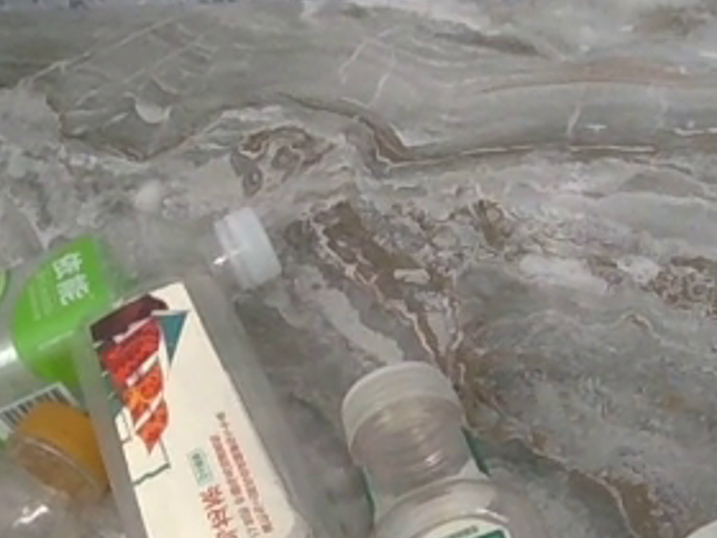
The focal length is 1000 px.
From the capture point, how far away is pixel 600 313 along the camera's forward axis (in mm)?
389

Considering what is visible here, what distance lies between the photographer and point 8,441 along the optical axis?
0.37 m

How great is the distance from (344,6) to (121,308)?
28.6cm

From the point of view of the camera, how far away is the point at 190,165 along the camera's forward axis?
51.8cm

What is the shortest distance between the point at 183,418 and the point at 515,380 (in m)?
0.13

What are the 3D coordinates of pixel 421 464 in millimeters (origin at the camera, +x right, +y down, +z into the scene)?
(20, 62, 315)

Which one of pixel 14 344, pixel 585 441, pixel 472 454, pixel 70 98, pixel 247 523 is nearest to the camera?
pixel 247 523

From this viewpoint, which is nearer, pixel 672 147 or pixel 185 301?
pixel 185 301

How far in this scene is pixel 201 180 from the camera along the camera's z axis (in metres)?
0.51

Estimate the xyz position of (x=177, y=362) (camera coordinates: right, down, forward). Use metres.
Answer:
(-0.061, 0.031, 0.337)

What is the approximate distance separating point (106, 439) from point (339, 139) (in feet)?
0.72

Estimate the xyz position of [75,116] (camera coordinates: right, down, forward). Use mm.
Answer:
(-162, -87, 575)

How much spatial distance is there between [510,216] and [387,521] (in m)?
0.18

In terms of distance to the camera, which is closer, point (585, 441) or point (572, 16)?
point (585, 441)

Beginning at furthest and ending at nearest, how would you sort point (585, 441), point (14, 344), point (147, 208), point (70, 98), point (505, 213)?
point (70, 98), point (147, 208), point (505, 213), point (14, 344), point (585, 441)

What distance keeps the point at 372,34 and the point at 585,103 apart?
0.14 meters

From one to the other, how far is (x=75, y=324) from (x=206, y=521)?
11.8 centimetres

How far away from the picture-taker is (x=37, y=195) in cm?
53.5

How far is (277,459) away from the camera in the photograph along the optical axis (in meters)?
0.31

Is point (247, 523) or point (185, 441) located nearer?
point (247, 523)

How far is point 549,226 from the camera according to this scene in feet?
1.40

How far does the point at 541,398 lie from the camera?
370mm

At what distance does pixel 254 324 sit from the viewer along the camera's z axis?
431 mm
